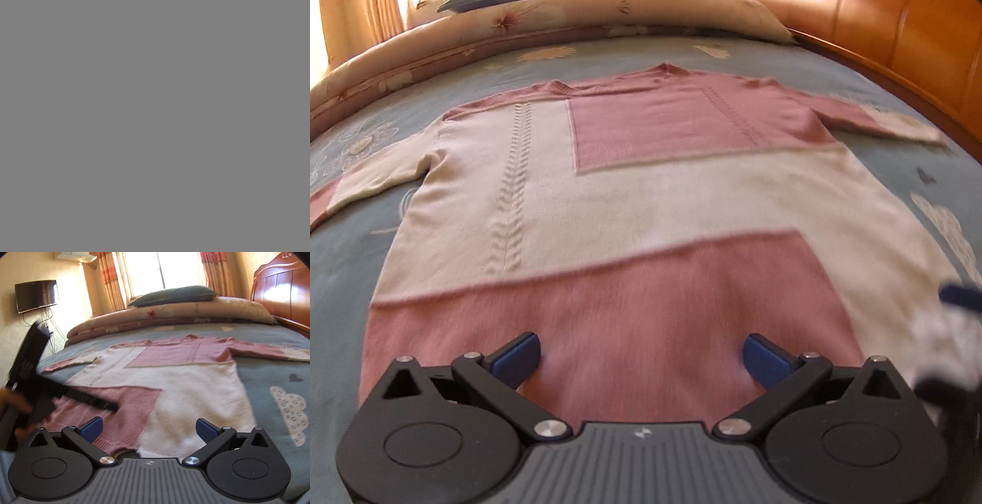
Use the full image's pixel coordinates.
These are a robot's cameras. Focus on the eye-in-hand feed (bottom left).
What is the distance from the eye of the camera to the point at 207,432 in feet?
0.340

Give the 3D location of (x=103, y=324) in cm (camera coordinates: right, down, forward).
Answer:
(-41.2, -52.8, 114.5)

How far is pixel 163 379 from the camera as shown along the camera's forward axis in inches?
10.92

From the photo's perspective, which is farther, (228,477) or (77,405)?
(77,405)

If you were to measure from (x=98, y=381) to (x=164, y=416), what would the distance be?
203 millimetres

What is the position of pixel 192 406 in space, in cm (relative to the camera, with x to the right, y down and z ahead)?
(6.0, 3.0, 19.6)

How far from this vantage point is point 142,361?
0.392 meters

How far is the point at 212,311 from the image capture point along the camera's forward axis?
80.7cm

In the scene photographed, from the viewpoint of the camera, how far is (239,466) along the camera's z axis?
4.6 cm

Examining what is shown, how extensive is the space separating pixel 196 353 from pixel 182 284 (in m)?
2.427

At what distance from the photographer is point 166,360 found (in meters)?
0.364

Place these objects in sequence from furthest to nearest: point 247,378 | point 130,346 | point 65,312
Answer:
point 65,312
point 130,346
point 247,378

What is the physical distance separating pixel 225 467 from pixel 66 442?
0.086 metres

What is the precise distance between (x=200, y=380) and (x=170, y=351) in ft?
0.661

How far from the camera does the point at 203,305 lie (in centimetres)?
81.4

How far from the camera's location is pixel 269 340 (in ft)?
1.301
